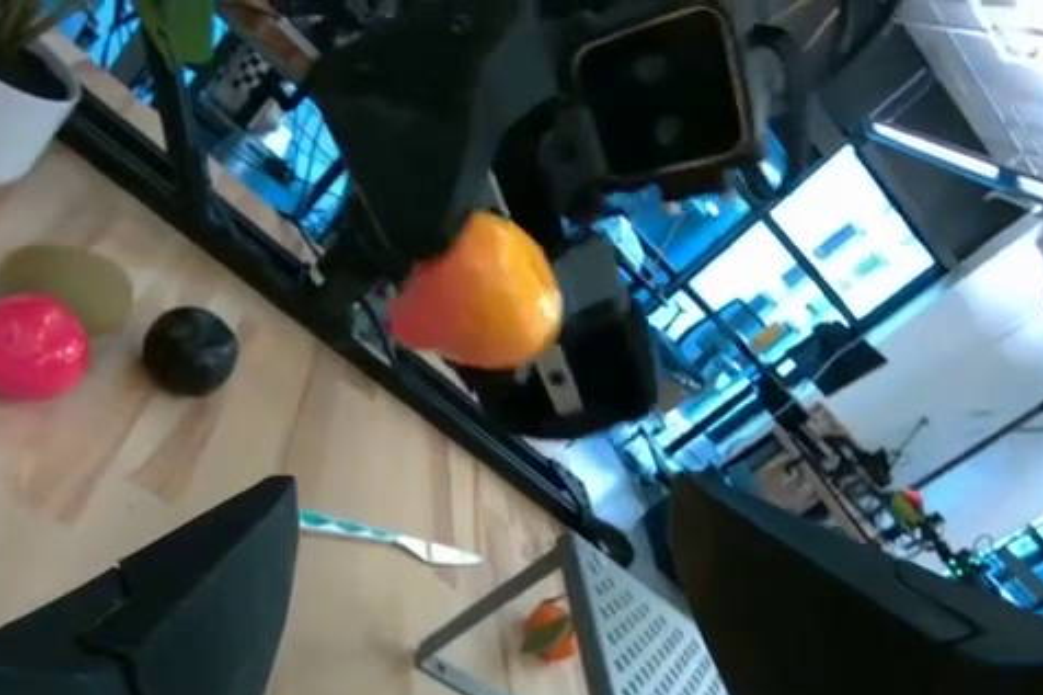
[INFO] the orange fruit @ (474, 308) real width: 3 cm.
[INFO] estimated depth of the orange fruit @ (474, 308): 13 cm.
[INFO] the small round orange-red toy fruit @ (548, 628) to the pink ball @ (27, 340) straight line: 41 cm.
